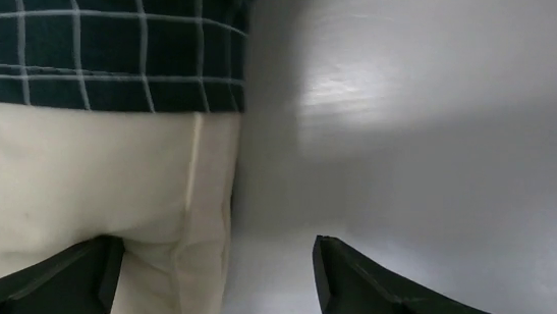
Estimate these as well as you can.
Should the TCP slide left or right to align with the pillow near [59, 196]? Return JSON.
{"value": "left"}

